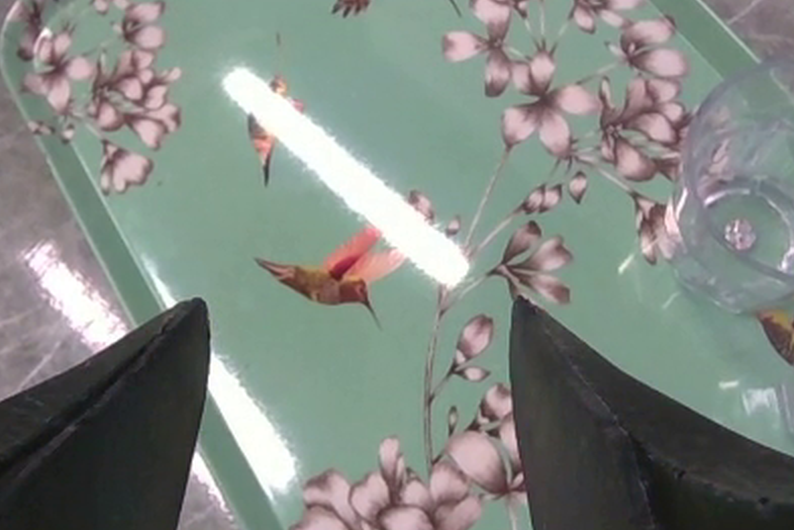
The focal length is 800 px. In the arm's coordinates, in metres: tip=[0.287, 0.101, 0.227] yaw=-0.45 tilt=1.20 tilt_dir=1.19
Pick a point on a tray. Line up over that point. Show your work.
Tray: pixel (328, 411)
Spot straight below the gripper: (456, 419)
Offset right in the image ≈ -0.058 m
Offset up in the image ≈ 0.004 m
Image right, in the arm's axes = (cos(yaw), sin(yaw)) = (cos(-0.45), sin(-0.45)) = (0.900, -0.435)
Image up, in the arm's axes = (-sin(yaw), cos(yaw)) = (0.435, 0.900)
Move = offset right · image right + offset up · image up = -0.058 · (0.900, -0.435) + 0.004 · (0.435, 0.900) = (-0.050, 0.029) m
Target = tip + move = (0.287, 0.101) + (-0.050, 0.029) = (0.237, 0.130) m
Length of the move = √((-0.050)² + 0.029²) = 0.058 m
Lined up before the move (within 0.02 m)? 0.058 ≥ 0.02, so no
